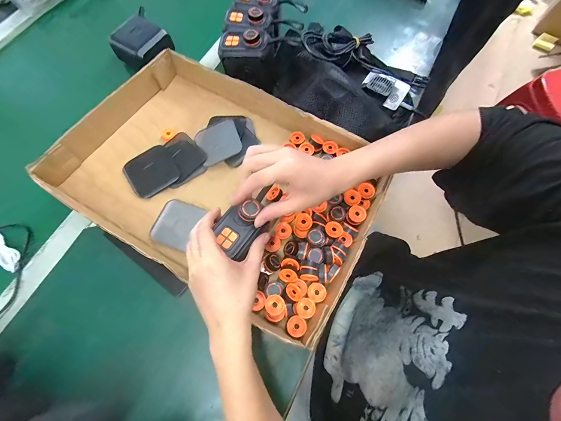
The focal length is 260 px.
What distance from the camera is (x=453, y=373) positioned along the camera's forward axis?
0.25 meters

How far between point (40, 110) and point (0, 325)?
2.088ft

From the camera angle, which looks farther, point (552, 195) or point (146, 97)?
point (146, 97)

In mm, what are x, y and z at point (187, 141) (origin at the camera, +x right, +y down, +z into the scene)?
(-157, -115, 431)

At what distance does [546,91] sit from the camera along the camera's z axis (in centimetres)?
99.2

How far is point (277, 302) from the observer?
1.126 ft

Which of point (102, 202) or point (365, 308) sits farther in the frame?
point (365, 308)

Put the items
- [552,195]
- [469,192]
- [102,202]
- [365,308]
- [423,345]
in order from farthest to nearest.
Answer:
[365,308], [102,202], [469,192], [423,345], [552,195]

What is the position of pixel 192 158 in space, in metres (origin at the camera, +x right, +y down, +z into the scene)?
(-0.149, -0.087, 0.432)

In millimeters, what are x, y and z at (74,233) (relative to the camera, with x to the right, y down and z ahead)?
(-327, 36, 408)

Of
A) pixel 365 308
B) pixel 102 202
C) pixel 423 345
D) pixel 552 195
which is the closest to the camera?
pixel 552 195

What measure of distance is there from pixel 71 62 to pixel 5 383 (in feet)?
2.53

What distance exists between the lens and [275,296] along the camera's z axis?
0.35 m

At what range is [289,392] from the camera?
34.0 centimetres

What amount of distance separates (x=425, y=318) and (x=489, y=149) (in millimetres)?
222

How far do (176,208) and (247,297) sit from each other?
20.6cm

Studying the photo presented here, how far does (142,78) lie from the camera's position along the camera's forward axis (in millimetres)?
448

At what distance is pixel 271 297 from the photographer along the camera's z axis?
0.34 m

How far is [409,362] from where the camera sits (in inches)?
11.83

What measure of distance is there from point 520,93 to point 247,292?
135.0 cm

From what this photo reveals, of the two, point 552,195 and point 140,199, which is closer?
point 552,195

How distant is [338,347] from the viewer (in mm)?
474

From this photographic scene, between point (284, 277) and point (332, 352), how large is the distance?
0.22 meters
